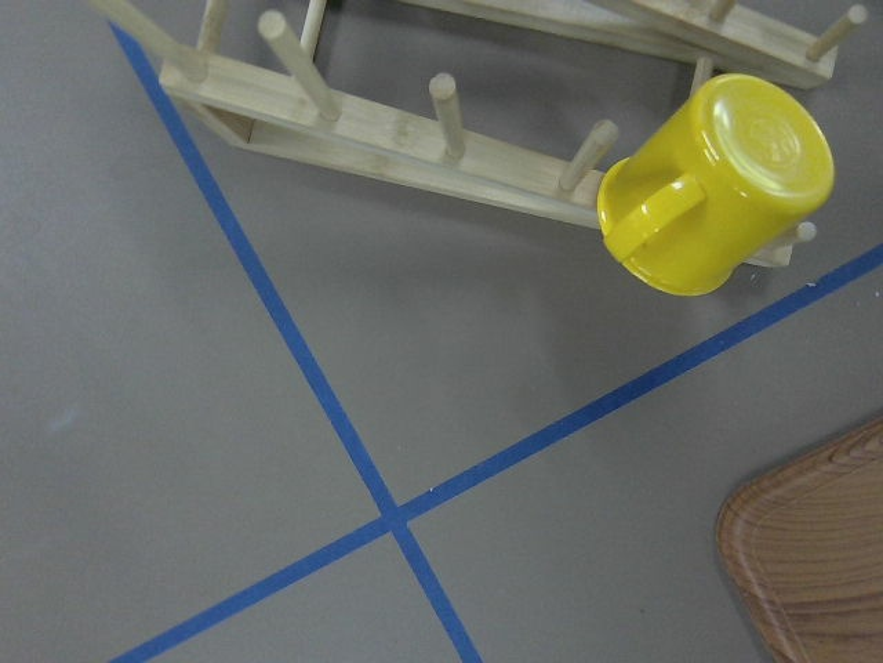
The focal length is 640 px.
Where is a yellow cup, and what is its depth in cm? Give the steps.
Pixel: (731, 173)
Edges: (661, 129), (765, 244)
Size in the image = √((765 − 661)² + (244 − 129)²) = 155 px
Physical size ≈ 6.1 cm
Distance from the camera = focal length × physical size / size in the image = 640 × 6.1 / 155 = 25.2 cm
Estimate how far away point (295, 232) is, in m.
0.363
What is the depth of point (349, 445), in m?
0.361
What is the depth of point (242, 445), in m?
0.364
